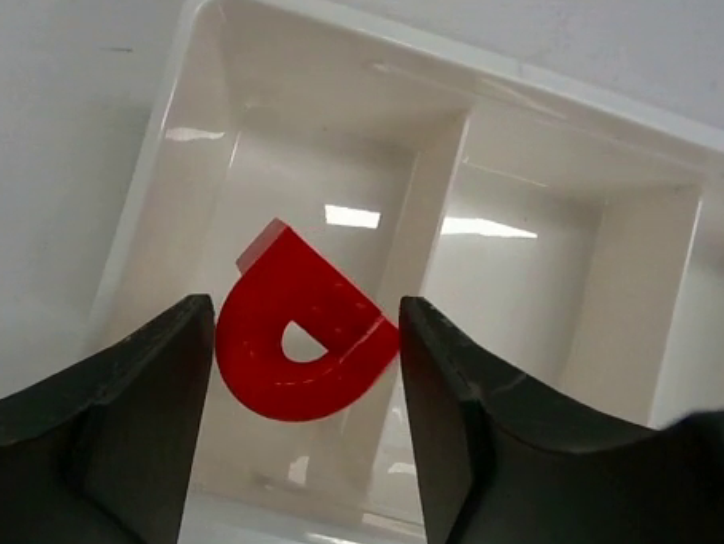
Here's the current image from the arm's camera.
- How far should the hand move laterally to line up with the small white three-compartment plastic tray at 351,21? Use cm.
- right: 1 centimetre
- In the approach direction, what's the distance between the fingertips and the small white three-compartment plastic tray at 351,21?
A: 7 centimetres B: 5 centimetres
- A
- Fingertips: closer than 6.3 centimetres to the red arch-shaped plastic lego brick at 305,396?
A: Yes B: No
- A
